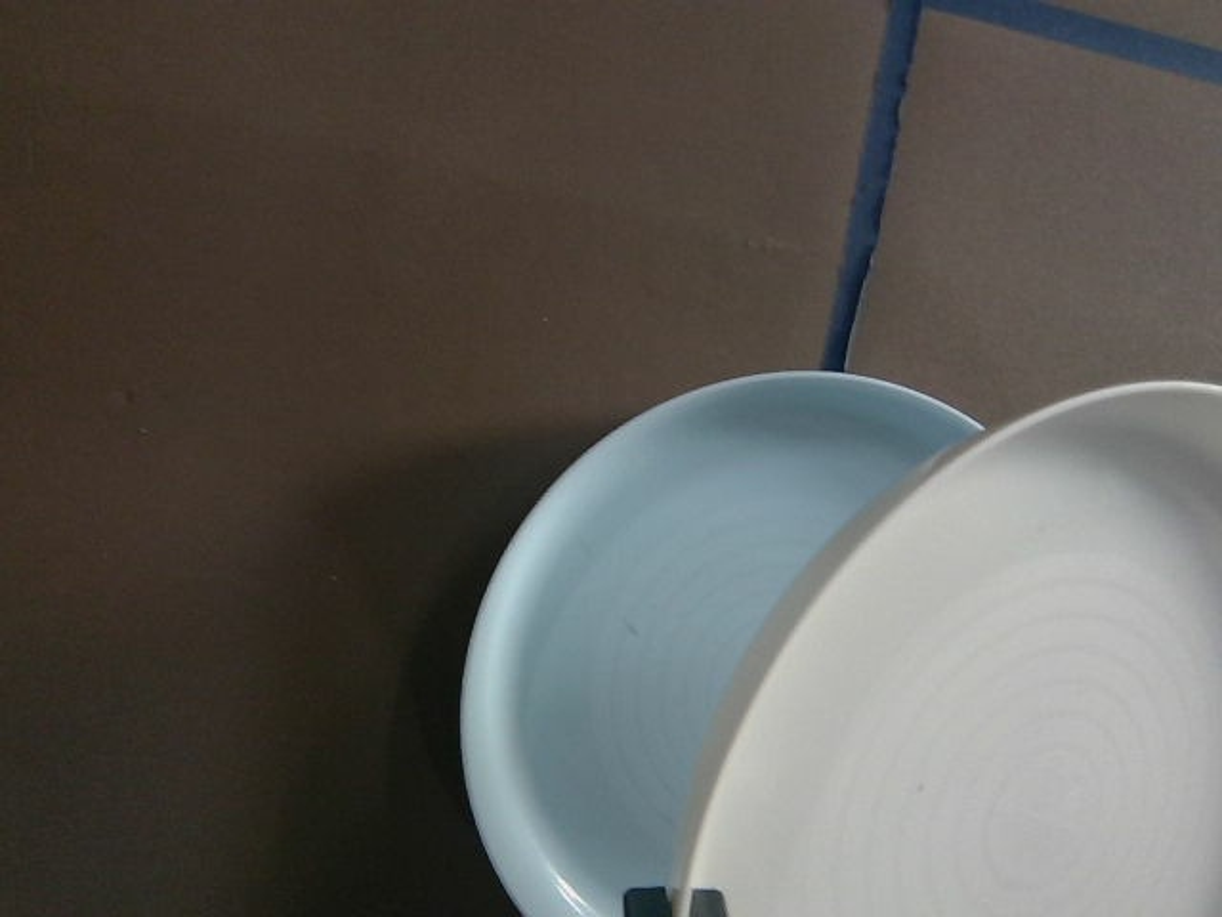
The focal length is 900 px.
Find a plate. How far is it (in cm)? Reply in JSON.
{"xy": [642, 574], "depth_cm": 25.3}
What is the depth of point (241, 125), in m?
0.241
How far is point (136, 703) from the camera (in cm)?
25.1
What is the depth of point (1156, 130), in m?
0.270
